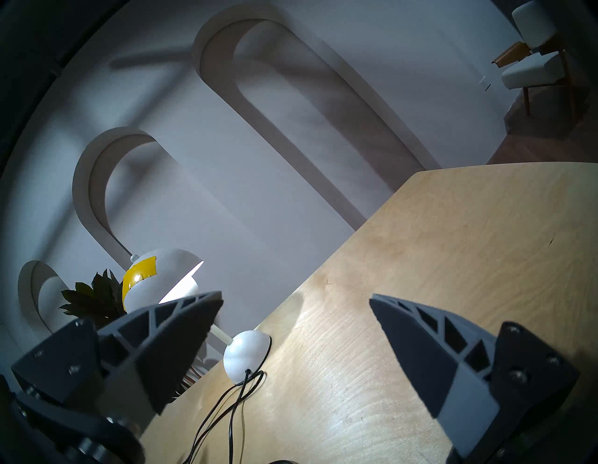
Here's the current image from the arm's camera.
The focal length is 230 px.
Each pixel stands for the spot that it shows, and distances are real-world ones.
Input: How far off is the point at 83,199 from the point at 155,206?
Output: about 1.9 feet
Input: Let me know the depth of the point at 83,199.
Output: about 4.8 feet
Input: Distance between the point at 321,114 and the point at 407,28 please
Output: about 3.4 feet
